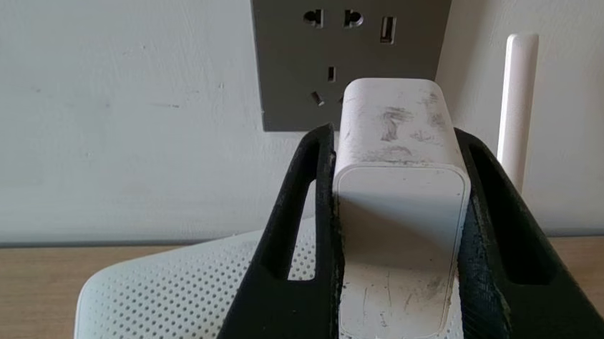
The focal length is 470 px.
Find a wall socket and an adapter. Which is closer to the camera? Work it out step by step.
Wall socket: pixel (295, 56), depth ~ 22.1 cm
Adapter: pixel (398, 185), depth ~ 9.6 cm
Compare the depths: 9.6 < 22.1
Answer: adapter
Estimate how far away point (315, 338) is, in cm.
7.0
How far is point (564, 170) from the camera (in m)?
0.299
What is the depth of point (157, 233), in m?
0.315
